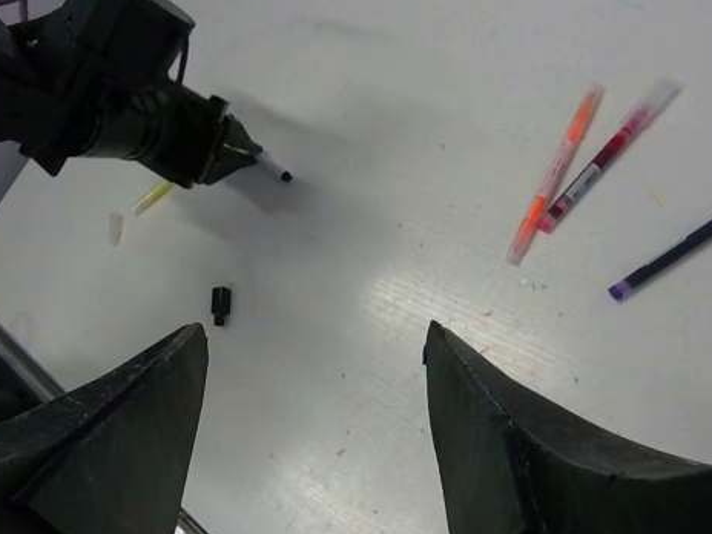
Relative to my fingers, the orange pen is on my right.
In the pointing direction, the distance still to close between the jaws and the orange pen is 9.9 in.
